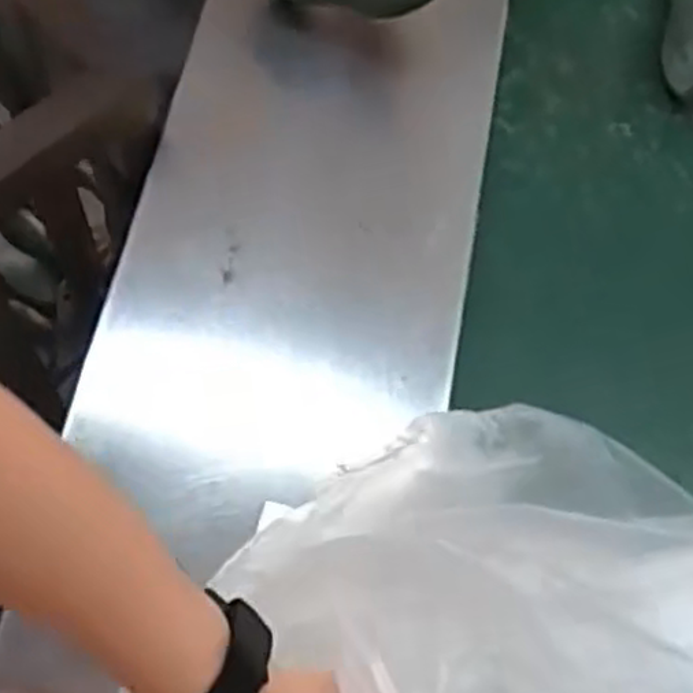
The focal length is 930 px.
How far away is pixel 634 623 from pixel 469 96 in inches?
18.28

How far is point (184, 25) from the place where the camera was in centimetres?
86.7

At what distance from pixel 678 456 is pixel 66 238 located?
0.818 meters

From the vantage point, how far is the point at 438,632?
43.7 centimetres

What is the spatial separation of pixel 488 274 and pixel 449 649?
0.339 metres

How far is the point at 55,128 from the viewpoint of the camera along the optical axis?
618 millimetres

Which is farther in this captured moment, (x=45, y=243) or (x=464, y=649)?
(x=45, y=243)

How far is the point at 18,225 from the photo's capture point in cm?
118.5

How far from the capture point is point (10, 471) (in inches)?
13.53

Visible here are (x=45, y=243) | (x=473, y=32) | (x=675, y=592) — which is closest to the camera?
(x=675, y=592)

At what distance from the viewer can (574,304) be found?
0.709 m

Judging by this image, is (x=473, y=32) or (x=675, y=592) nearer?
(x=675, y=592)

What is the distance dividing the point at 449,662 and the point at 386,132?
435 millimetres

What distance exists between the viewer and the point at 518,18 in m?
0.812

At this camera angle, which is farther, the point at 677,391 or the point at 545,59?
the point at 545,59

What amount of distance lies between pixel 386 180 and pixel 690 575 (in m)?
0.393

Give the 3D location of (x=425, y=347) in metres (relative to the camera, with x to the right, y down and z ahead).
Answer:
(0.055, 0.000, 0.671)

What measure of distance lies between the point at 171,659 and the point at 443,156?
46.8cm

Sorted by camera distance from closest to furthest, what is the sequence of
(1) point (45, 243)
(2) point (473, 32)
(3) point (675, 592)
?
(3) point (675, 592) < (2) point (473, 32) < (1) point (45, 243)

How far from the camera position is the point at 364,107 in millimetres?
735

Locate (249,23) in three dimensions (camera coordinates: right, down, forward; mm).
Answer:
(-79, -262, 748)

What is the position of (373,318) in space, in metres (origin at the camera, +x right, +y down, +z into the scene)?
(0.019, -0.021, 0.675)

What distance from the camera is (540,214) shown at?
727 millimetres
